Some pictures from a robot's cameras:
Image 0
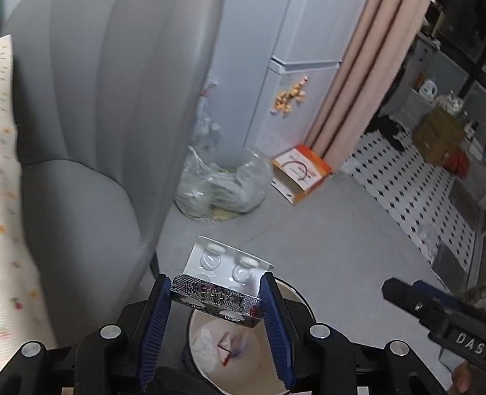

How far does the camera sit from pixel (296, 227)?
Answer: roughly 114.4 cm
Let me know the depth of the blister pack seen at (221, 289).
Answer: roughly 11.5 cm
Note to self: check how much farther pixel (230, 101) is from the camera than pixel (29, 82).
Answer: roughly 63.7 cm
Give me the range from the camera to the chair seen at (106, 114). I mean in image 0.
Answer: roughly 44.0 cm
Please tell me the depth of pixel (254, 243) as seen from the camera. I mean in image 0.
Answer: roughly 104.4 cm
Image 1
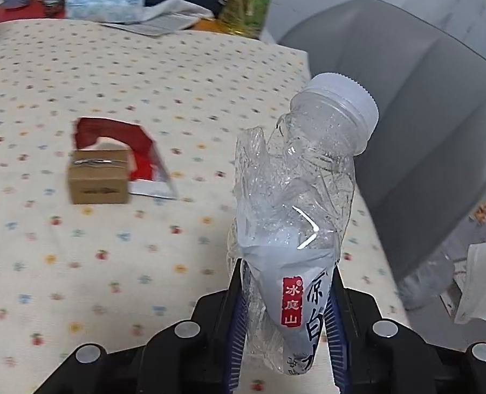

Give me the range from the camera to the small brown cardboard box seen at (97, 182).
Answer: roughly 21.5 cm
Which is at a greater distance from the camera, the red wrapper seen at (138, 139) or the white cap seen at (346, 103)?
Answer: the red wrapper
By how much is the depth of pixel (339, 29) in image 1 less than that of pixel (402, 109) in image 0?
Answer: 173.4 cm
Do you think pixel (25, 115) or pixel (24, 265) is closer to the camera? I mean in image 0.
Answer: pixel (24, 265)
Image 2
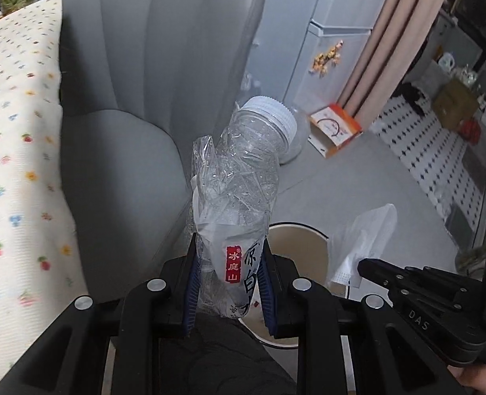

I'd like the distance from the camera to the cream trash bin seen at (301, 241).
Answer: roughly 50.3 cm
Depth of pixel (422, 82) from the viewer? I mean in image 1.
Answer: roughly 50.7 cm
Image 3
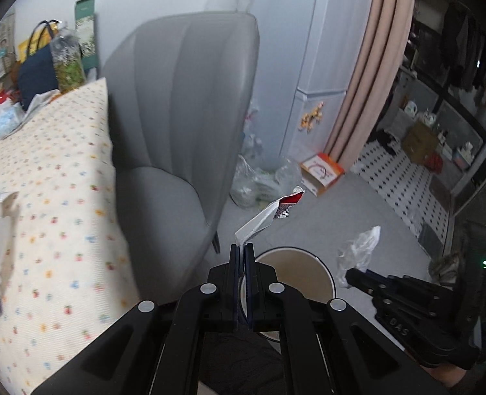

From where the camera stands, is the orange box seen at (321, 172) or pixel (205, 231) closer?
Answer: pixel (205, 231)
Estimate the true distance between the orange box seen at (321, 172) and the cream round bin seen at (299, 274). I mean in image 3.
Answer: roughly 76.5 cm
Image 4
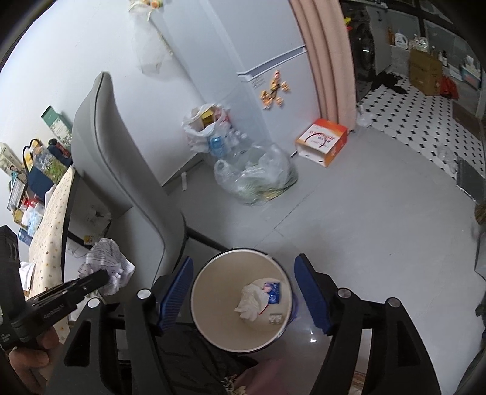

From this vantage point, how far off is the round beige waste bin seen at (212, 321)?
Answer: roughly 40.8 cm
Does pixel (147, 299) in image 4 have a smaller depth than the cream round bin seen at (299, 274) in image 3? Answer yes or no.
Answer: yes
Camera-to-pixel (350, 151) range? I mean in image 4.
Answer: roughly 92.0 cm
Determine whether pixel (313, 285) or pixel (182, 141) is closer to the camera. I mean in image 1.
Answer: pixel (313, 285)
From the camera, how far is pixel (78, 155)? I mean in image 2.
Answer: roughly 42.1 cm
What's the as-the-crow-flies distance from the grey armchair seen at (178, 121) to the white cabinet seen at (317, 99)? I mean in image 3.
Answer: roughly 68.4 cm
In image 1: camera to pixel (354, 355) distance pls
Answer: roughly 6.9 cm
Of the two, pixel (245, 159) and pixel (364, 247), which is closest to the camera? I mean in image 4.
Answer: pixel (364, 247)
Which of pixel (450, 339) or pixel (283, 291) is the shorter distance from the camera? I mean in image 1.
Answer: pixel (283, 291)
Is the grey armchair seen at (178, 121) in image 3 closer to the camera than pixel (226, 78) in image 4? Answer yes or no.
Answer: yes
